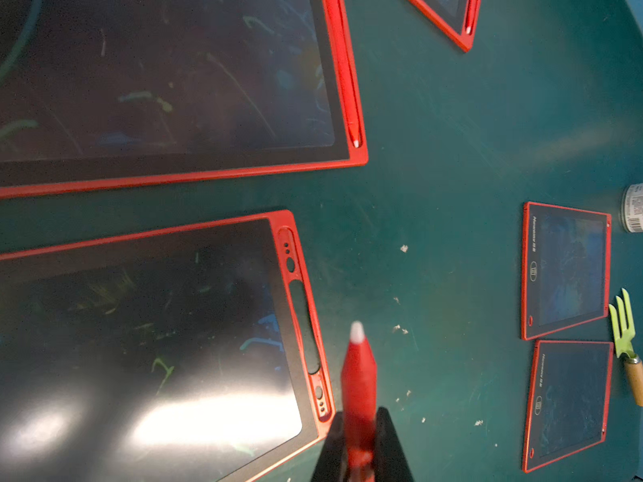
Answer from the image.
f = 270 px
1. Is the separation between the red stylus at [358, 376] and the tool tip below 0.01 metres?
no
